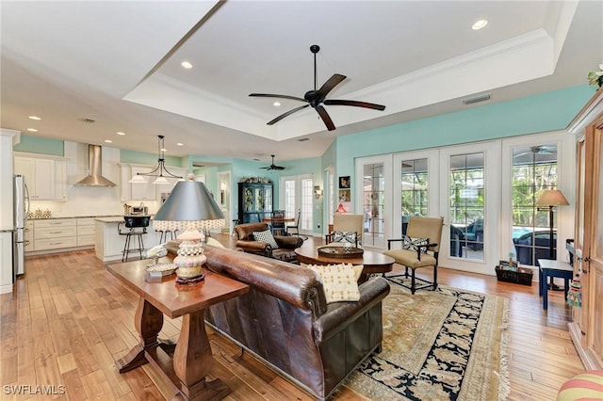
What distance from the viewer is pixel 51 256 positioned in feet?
19.4

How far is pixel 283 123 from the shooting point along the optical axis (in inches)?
241

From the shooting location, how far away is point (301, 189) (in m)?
9.64

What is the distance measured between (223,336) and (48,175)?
7104 millimetres

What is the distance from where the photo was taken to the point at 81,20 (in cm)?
222

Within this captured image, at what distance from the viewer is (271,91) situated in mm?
4531

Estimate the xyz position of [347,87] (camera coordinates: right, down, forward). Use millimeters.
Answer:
(802, -1992, 4371)

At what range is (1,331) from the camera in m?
2.51

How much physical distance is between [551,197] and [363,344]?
11.5 ft

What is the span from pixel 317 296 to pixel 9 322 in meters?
3.56

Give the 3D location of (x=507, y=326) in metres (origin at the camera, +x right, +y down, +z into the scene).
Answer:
(2.14, 1.31, 2.59)

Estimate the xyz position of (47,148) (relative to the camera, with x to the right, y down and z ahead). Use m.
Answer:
(-6.62, -1.36, 6.50)

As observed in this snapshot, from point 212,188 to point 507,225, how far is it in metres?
9.16

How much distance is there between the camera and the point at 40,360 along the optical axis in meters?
2.07

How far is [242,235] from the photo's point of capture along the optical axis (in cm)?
438

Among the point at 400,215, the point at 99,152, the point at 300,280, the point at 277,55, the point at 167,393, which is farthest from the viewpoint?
the point at 99,152

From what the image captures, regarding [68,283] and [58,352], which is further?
[68,283]

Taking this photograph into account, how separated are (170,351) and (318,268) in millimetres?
1501

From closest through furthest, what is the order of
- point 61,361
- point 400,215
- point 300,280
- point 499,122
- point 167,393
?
1. point 300,280
2. point 167,393
3. point 61,361
4. point 499,122
5. point 400,215

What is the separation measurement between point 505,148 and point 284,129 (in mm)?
4422

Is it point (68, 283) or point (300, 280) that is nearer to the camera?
point (300, 280)

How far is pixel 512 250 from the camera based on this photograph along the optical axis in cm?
412
